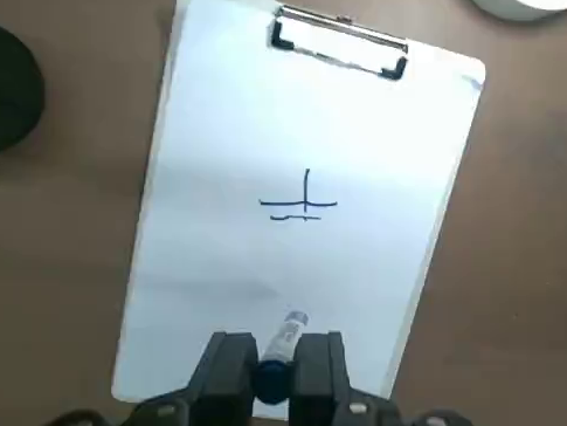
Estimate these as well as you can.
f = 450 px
> How far does the drawn character at [305, 201] lie from the point of view of this shot, in metres?
approx. 0.332 m
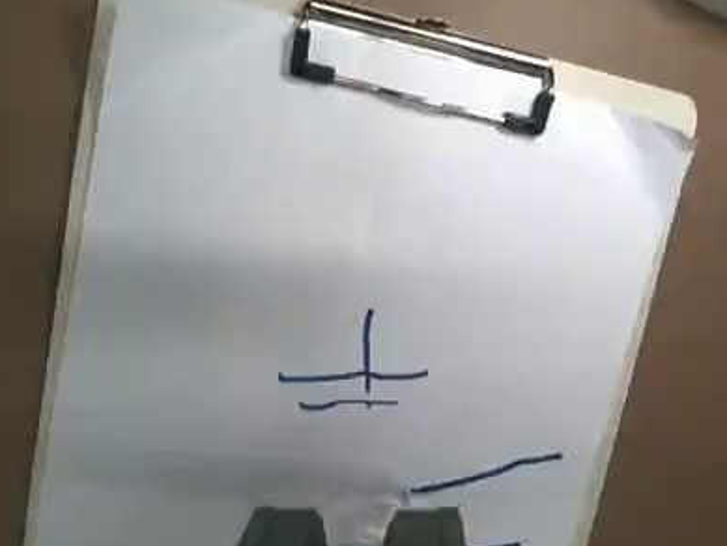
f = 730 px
> How far does the metal clip at [423, 68] lie from the point of view of this shot, in metres?
approx. 0.261 m
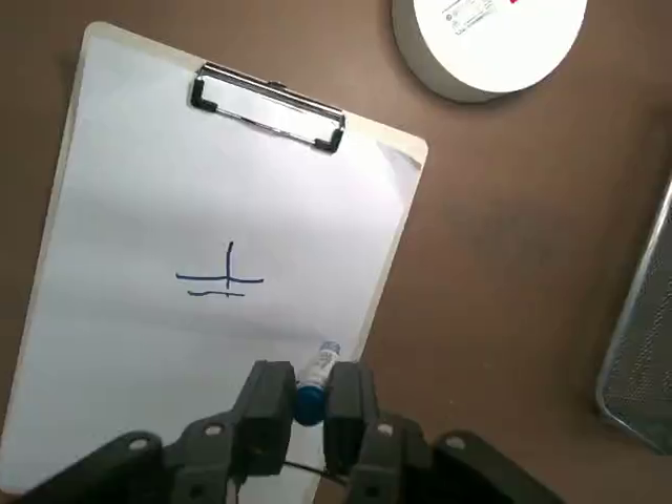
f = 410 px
> How far does the blue pen at [316, 378] lie from the point of view of this shot, in metres?
approx. 0.144 m
